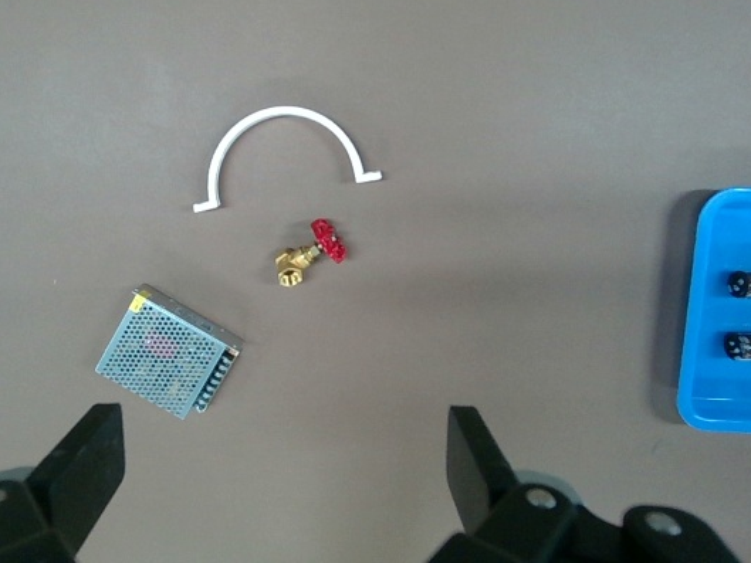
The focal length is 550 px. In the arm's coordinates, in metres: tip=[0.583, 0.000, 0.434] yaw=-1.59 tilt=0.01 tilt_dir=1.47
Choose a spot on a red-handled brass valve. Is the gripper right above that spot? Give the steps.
Red-handled brass valve: pixel (291, 261)
Where the gripper would land: (316, 253)
Gap right in the image ≈ -0.025 m
Gap up in the image ≈ -0.008 m
Image right, in the arm's axes = (cos(yaw), sin(yaw)) = (cos(-1.59), sin(-1.59)) = (-0.019, -1.000)
Image up, in the arm's axes = (-sin(yaw), cos(yaw)) = (1.000, -0.019)
Move = gap right × image right + gap up × image up = -0.025 × (-0.019, -1.000) + (-0.008) × (1.000, -0.019) = (-0.008, 0.025) m
Target = tip + move = (0.583, 0.000) + (-0.008, 0.025) = (0.575, 0.025) m
Distance to move = √((-0.008)² + 0.025²) = 0.026 m
Lined up (within 0.02 m)? 0.026 ≥ 0.02, so no
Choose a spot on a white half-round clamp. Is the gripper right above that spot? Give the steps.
White half-round clamp: pixel (263, 115)
Where the gripper would land: (316, 253)
Gap right in the image ≈ -0.053 m
Gap up in the image ≈ 0.144 m
Image right, in the arm's axes = (cos(yaw), sin(yaw)) = (cos(-1.59), sin(-1.59)) = (-0.019, -1.000)
Image up, in the arm's axes = (-sin(yaw), cos(yaw)) = (1.000, -0.019)
Move = gap right × image right + gap up × image up = -0.053 × (-0.019, -1.000) + 0.144 × (1.000, -0.019) = (0.145, 0.050) m
Target = tip + move = (0.583, 0.000) + (0.145, 0.050) = (0.728, 0.050) m
Distance to move = √(0.145² + 0.050²) = 0.153 m
Lined up (within 0.02 m)? 0.153 ≥ 0.02, so no
